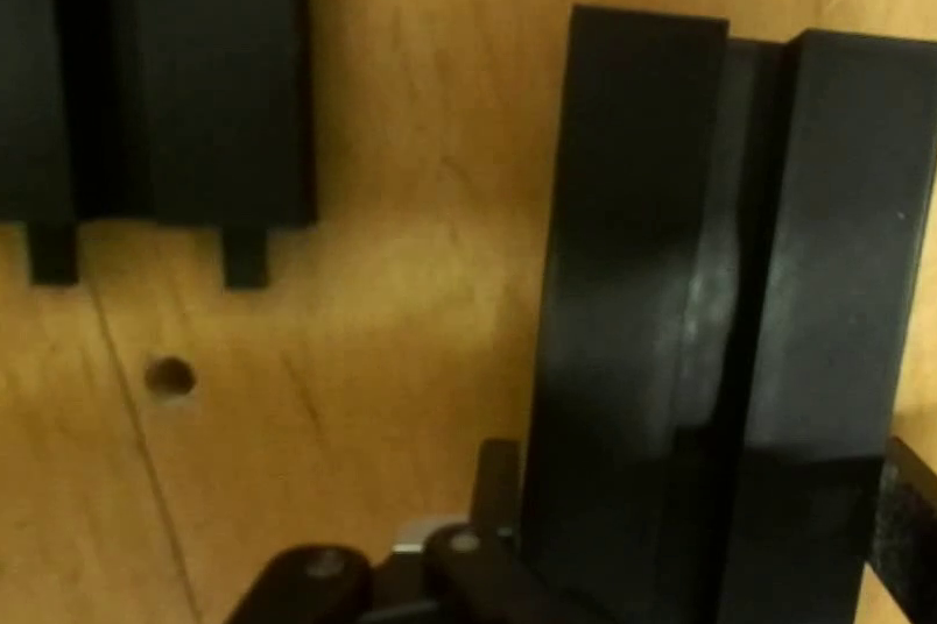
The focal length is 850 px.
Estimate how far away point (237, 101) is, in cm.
14.4
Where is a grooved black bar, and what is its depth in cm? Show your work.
Pixel: (869, 78)
Endpoints: (758, 343), (900, 361)
Size in pixels = √((900 - 758)² + (361 - 343)²) = 143 px
Physical size ≈ 2.6 cm
Depth = focal length × physical size / size in pixels = 850 × 2.6 / 143 = 15.5 cm
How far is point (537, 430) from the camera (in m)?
0.15
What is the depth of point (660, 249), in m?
0.15
